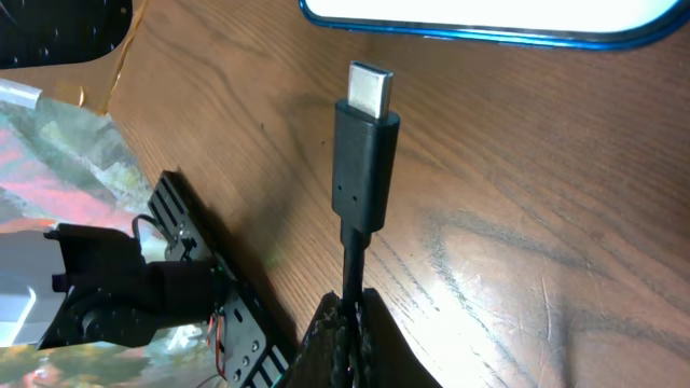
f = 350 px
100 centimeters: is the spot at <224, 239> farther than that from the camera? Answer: no
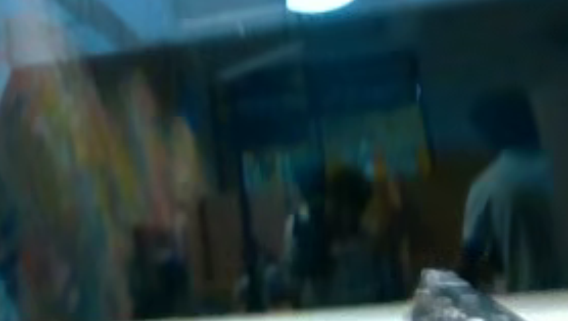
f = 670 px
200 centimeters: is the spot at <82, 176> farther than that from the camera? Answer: no
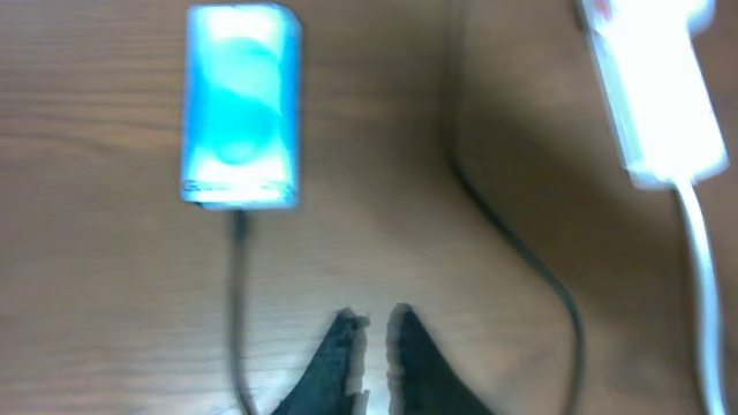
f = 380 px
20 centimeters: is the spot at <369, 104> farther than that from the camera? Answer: yes
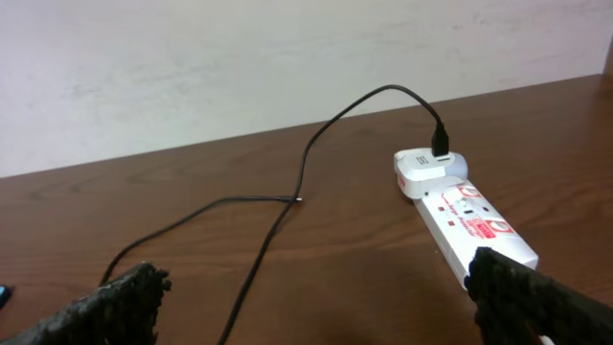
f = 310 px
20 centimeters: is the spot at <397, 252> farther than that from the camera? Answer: yes
